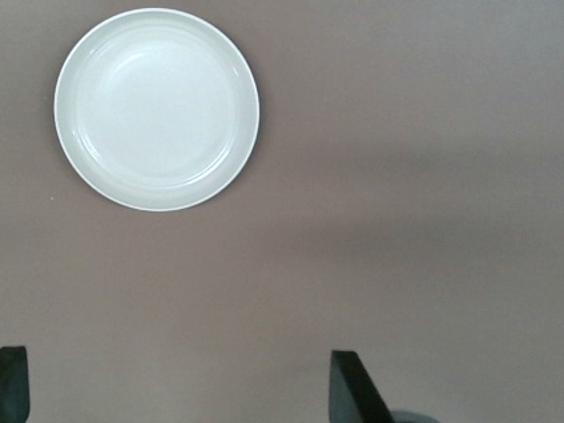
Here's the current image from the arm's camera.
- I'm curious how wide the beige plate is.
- It's about 200mm across.
